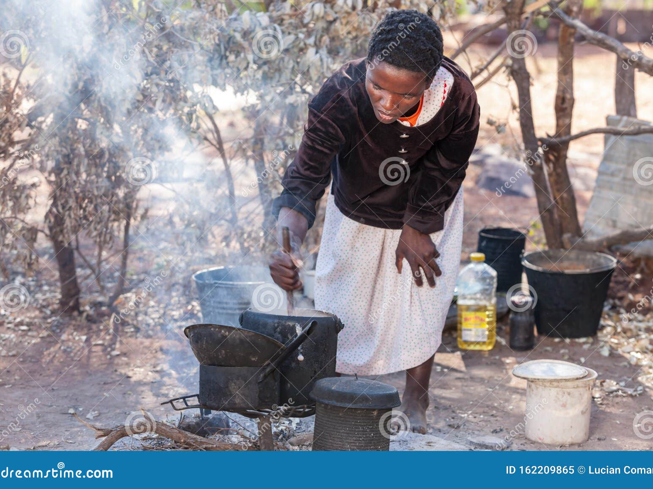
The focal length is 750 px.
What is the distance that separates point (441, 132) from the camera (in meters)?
3.23

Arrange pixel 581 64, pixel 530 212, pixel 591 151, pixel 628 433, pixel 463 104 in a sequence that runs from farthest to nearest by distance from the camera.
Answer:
pixel 581 64 > pixel 591 151 > pixel 530 212 > pixel 628 433 > pixel 463 104

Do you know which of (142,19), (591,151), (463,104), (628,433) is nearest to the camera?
(463,104)

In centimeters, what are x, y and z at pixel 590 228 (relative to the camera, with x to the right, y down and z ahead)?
(218, -14, 623)

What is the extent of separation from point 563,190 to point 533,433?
262cm

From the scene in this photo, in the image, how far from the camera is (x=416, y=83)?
2840 millimetres

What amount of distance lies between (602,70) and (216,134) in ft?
38.5

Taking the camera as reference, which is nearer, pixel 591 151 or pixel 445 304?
pixel 445 304

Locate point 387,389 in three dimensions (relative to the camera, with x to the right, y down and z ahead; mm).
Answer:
(228, 544, 2836)

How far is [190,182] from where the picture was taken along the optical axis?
522cm

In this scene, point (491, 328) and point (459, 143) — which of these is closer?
point (459, 143)

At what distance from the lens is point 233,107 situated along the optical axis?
9.37 metres

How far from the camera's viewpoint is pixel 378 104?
2.92 metres

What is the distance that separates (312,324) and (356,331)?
36.7 inches

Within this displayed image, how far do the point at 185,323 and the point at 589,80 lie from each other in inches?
442

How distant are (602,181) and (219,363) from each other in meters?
4.33

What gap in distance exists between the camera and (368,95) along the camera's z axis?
10.0 feet

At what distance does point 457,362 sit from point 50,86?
317 cm

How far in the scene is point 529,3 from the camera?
19.3 ft

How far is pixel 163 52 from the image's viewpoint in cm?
486

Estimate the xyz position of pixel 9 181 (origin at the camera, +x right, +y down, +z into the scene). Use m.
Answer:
(-2.06, -0.41, 4.94)

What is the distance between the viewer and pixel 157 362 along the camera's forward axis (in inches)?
190

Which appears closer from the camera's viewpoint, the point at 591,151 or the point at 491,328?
the point at 491,328
